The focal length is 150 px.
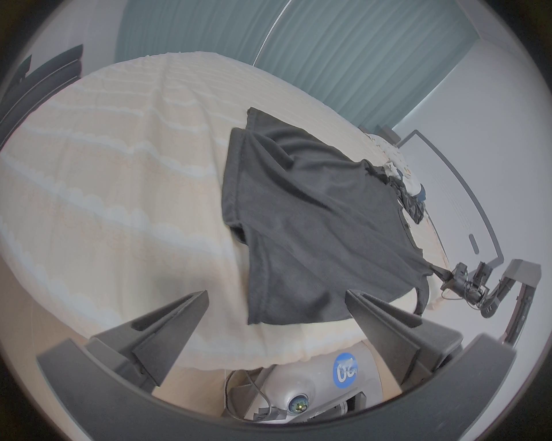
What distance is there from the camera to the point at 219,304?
0.320ft

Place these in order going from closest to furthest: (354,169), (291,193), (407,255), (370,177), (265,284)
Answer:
(265,284), (291,193), (407,255), (354,169), (370,177)

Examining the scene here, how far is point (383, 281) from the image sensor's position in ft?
0.65

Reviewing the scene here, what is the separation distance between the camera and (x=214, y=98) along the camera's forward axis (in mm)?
243

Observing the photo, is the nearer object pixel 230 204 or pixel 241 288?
pixel 241 288

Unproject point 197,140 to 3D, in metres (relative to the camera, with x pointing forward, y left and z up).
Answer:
(0.165, 0.100, 0.103)

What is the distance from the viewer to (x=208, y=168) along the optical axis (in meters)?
0.15

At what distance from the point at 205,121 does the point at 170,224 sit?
0.17 m

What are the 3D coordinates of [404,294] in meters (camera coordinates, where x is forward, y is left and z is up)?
(0.215, -0.250, -0.144)

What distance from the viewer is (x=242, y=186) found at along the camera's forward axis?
152 millimetres

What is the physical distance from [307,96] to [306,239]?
3.647ft

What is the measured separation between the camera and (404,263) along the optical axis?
26.8 centimetres

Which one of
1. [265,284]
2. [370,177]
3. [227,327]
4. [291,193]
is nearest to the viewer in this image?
[227,327]

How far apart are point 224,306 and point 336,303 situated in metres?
0.11

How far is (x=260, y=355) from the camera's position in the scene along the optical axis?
3.82 inches

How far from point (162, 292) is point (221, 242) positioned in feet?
0.20

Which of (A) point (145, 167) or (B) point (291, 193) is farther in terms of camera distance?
(B) point (291, 193)

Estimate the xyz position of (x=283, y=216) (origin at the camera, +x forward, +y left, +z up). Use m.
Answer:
(0.161, -0.008, 0.004)

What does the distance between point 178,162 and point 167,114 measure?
0.12 meters

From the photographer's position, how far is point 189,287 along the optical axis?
93 millimetres

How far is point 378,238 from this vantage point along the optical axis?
0.825 feet

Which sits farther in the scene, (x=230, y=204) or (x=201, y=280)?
(x=230, y=204)

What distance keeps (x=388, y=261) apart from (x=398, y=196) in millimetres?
487
